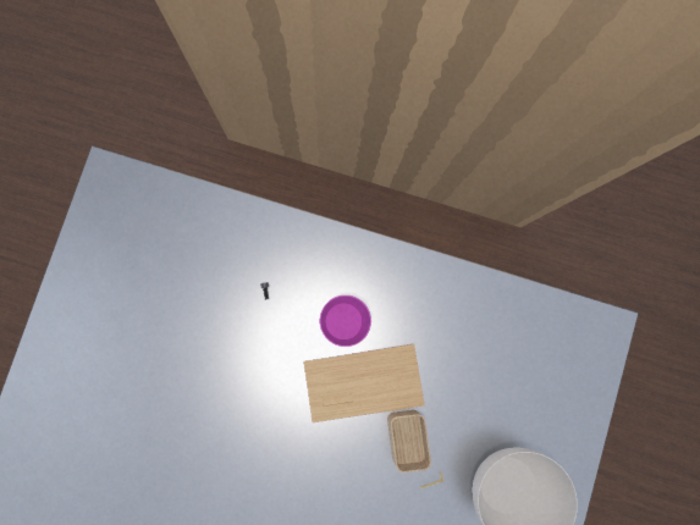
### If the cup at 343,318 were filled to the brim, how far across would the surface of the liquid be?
82 mm

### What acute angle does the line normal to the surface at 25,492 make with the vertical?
0 deg

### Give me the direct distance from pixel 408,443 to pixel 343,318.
247 mm

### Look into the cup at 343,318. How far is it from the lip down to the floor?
63 mm

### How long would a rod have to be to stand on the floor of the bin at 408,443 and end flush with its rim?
37 mm

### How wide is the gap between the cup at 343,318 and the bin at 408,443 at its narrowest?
139 mm

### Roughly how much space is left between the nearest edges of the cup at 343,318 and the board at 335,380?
19 mm

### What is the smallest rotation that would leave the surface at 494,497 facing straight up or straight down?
0 deg

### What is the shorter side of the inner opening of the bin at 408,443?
54 mm

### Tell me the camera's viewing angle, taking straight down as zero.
9 deg

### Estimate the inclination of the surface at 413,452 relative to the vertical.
90 deg

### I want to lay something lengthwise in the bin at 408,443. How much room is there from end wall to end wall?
87 mm

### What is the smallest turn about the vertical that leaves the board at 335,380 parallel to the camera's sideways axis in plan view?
9 deg

